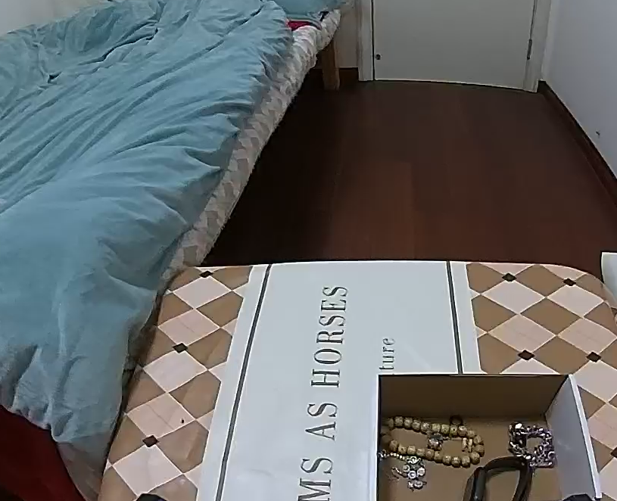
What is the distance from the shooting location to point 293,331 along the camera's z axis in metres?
0.511

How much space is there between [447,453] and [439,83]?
2.270 m

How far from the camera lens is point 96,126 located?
784mm

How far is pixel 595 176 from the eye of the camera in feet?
5.074

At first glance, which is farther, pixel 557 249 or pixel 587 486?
pixel 557 249

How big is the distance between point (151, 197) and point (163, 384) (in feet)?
0.785

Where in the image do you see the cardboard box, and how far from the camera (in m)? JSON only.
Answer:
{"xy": [483, 445], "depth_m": 0.376}

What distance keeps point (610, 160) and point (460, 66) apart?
3.396 ft

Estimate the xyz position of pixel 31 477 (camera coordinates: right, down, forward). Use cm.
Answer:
(-40.5, 28.6, 51.5)

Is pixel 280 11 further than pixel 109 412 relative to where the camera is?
Yes

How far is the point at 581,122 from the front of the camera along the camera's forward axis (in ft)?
5.585

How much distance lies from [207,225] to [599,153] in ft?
5.039

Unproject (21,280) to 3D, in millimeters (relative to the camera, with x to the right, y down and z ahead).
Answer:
(-300, 13, 420)

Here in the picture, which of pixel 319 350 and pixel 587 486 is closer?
pixel 587 486

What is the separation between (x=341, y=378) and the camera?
45.7 cm

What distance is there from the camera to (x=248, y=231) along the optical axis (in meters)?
1.414

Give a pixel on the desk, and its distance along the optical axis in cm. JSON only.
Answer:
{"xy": [282, 378], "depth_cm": 46.5}

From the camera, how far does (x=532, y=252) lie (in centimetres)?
123.6

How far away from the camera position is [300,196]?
1.527 metres
